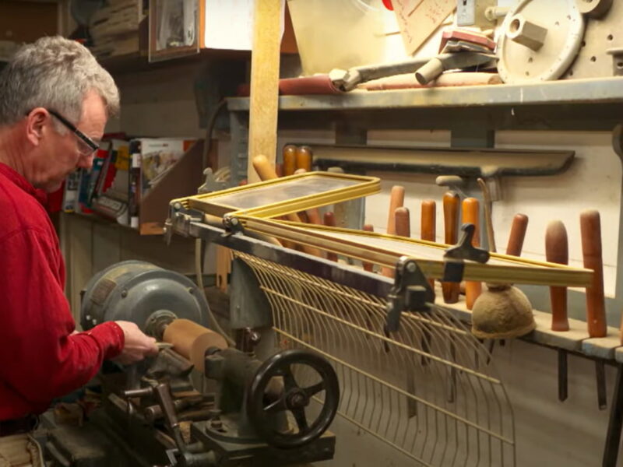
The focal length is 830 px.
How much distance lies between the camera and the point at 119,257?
4.80 meters

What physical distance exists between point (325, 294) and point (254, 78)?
3.22 ft

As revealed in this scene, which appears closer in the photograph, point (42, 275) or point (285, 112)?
point (42, 275)

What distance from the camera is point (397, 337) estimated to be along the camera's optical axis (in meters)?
2.23

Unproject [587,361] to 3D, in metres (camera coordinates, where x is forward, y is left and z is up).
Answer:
(1.95, -0.65, -0.30)

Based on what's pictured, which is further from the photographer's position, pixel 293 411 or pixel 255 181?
pixel 255 181

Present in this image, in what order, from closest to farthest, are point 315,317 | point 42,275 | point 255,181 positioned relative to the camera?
1. point 42,275
2. point 315,317
3. point 255,181

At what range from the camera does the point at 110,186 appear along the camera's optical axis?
387 centimetres

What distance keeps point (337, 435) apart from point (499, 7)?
1.56 meters

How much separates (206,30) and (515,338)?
1.56m

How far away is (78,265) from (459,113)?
3565 mm

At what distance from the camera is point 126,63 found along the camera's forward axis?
13.0ft

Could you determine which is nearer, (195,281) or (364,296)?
(364,296)

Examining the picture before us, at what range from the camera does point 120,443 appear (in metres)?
2.42

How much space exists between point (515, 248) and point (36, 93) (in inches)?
44.2

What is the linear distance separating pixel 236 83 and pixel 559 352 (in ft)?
6.53

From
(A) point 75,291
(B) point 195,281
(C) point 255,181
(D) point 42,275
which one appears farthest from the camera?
(A) point 75,291

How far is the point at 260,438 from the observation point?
6.15 feet

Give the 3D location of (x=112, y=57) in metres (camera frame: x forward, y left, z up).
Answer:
(3.75, 0.90, 0.80)

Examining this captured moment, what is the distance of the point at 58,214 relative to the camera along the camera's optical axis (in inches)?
212

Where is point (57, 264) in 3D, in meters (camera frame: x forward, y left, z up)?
(1.87, 0.58, -0.07)

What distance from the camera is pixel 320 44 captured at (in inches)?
105

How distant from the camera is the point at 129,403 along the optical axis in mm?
2346
